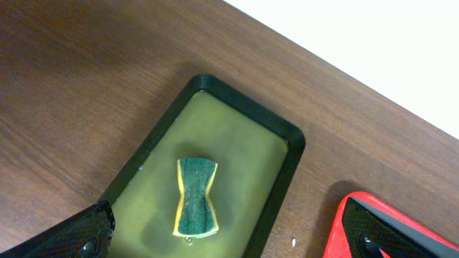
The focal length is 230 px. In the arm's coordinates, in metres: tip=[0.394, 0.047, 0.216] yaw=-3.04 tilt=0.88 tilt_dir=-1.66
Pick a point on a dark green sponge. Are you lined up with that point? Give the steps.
Dark green sponge: at (196, 225)
Where the gripper would land if it went straight down: (190, 222)
Error right in the picture: about 0.008 m
Error up in the picture: about -0.004 m
Picture right, in the arm's axes = (cos(yaw), sin(yaw)) = (cos(-3.04), sin(-3.04)) = (-0.995, -0.101)
Picture up, in the arm's axes = (-sin(yaw), cos(yaw)) = (0.101, -0.995)
Move = error right * picture right + error up * picture up = 0.008 * (-0.995, -0.101) + (-0.004) * (0.101, -0.995) = (-0.008, 0.003) m
Goal = tip + move = (0.394, 0.047) + (-0.008, 0.003) = (0.386, 0.050) m
Distance to move = sqrt((-0.008)^2 + 0.003^2) = 0.009 m
Lined up (within 0.02 m)? 0.009 < 0.02, so yes
